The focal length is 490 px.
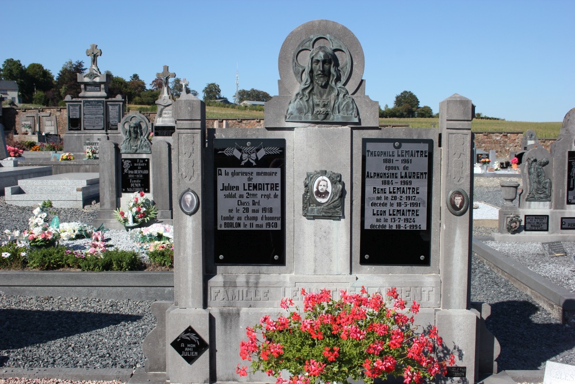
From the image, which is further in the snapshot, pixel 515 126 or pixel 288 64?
pixel 515 126

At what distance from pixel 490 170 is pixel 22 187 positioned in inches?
953

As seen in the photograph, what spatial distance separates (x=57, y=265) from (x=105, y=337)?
2.45 m

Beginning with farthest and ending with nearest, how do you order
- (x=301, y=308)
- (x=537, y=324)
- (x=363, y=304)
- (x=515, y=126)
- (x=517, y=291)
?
(x=515, y=126), (x=517, y=291), (x=537, y=324), (x=301, y=308), (x=363, y=304)

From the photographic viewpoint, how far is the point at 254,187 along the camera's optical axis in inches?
185

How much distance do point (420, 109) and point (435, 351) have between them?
7344cm

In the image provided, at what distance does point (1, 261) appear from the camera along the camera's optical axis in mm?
7684

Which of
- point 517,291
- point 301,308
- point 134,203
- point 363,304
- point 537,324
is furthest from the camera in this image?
point 134,203

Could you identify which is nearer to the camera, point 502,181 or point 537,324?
point 537,324

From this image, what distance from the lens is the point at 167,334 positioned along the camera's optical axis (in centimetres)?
457

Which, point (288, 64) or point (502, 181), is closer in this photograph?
point (288, 64)

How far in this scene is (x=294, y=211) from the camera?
4660 mm

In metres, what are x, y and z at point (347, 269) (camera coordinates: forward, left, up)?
(4.65, -0.57, -0.74)

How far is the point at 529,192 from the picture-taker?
37.6 ft

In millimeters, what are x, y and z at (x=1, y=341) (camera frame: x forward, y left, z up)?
(5656, 3333, -1735)

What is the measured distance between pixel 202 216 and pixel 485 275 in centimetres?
611

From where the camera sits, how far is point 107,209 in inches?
473

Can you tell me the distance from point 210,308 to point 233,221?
0.86 meters

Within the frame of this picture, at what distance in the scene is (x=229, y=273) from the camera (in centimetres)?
473

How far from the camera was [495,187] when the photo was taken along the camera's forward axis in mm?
23812

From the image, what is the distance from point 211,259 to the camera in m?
4.73

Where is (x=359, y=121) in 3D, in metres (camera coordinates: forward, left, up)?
(4.57, -0.68, 0.66)

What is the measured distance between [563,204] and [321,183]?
361 inches
